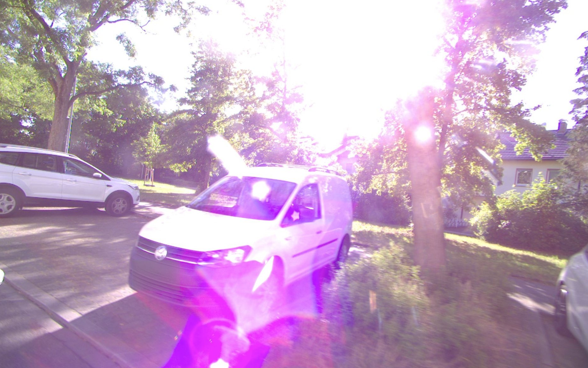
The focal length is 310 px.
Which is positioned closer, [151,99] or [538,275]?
[538,275]

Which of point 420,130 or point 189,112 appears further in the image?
point 189,112

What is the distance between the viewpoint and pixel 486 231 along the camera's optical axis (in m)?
16.2

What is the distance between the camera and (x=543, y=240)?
13702 millimetres

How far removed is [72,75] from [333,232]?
1103cm

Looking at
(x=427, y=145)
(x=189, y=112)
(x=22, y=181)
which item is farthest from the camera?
(x=189, y=112)

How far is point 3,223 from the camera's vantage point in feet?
22.8

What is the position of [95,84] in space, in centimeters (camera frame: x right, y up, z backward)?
(-823, 396, -1317)

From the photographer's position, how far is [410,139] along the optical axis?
4.32 metres

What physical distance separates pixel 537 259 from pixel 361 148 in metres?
9.03

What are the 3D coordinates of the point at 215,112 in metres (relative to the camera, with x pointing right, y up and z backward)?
(-5.48, 4.76, -22.05)

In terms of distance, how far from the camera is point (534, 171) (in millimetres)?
25279

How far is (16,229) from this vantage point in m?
6.58

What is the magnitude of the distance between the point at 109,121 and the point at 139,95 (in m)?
37.2

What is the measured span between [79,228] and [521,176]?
30852mm

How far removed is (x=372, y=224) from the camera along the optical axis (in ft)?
60.0

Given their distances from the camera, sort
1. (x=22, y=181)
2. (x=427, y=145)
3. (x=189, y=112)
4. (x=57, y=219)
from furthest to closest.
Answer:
(x=189, y=112) → (x=57, y=219) → (x=22, y=181) → (x=427, y=145)

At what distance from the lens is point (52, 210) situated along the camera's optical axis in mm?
9492

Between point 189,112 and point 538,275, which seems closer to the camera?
point 538,275

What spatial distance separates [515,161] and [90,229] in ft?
99.8

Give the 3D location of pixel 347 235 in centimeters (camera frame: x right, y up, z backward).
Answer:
(106, -98, -613)

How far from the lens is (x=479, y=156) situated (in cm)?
1206

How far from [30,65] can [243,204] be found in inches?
367
